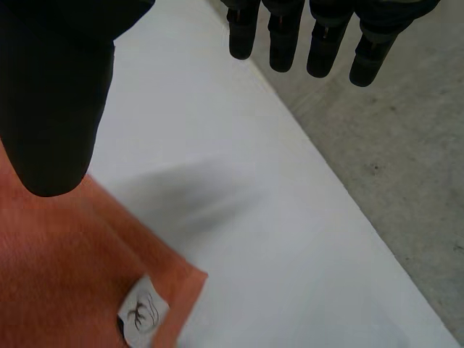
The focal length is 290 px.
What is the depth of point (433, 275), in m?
0.553
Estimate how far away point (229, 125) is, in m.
0.457
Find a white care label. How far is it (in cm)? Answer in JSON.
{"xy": [143, 309], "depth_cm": 22.4}
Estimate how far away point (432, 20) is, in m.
0.485
